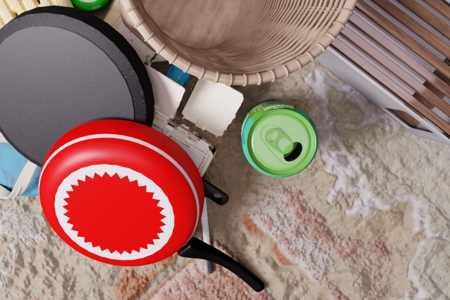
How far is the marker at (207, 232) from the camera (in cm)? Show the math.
Edge pixels: (204, 201), (212, 272)
Actual size across the view ≈ 10.3 cm
Size in pixels = √((212 − 204)² + (272 − 201)²) = 71 px
Focal length ≈ 440 px
Depth = focal length × actual size ÷ size in pixels = 440 × 10.3 ÷ 71 = 63.8 cm
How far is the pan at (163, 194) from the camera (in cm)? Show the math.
Edge pixels: (50, 150), (263, 287)
Actual size across the view ≈ 32.7 cm
Size in pixels = √((263 − 50)² + (287 − 150)²) = 253 px
Depth = focal length × actual size ÷ size in pixels = 440 × 32.7 ÷ 253 = 56.9 cm
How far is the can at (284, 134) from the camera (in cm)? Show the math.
Edge pixels: (279, 100), (279, 177)
Actual size across the view ≈ 9.4 cm
Size in pixels = 177 − 100 = 77 px
Depth = focal length × actual size ÷ size in pixels = 440 × 9.4 ÷ 77 = 53.7 cm
